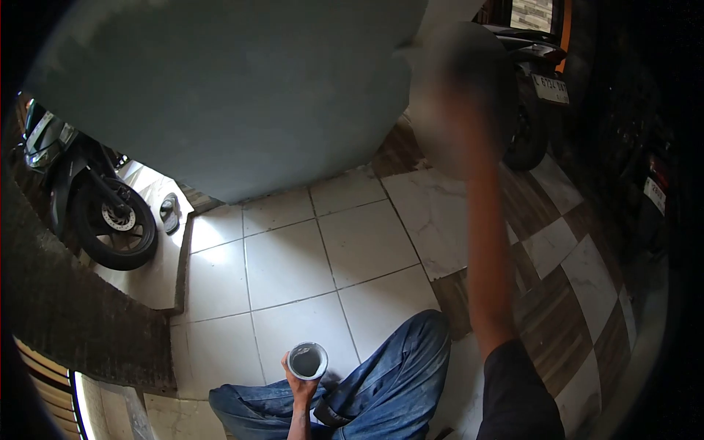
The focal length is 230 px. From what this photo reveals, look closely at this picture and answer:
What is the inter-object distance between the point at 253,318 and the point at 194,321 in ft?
0.86

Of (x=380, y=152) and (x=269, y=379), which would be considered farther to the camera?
(x=380, y=152)

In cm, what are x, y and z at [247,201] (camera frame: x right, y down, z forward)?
(-40.8, -9.3, 93.6)

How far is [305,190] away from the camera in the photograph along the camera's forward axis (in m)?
0.94

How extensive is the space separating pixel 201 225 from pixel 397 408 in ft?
3.34

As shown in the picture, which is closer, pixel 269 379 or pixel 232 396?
pixel 232 396

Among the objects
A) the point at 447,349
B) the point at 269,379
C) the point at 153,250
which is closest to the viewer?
the point at 447,349

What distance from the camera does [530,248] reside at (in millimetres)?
718

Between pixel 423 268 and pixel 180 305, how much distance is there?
91.6 centimetres

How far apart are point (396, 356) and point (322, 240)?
49.0 centimetres

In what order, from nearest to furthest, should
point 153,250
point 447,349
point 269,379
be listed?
point 447,349 → point 269,379 → point 153,250

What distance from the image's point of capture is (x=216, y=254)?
81.7 centimetres

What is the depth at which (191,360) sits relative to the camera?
57.0cm

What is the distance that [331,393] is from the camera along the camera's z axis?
1.430 feet

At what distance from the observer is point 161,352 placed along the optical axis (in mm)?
532

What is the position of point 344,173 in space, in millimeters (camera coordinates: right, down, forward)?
(24, -224, 1019)

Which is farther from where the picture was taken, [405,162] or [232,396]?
[405,162]

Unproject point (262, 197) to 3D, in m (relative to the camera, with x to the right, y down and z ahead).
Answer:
(-0.338, -0.111, 0.942)

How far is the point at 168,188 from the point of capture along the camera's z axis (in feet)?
3.57

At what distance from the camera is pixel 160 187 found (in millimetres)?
1061

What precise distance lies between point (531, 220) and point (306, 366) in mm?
1105

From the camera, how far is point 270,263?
774mm

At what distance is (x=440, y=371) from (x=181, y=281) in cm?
92.9
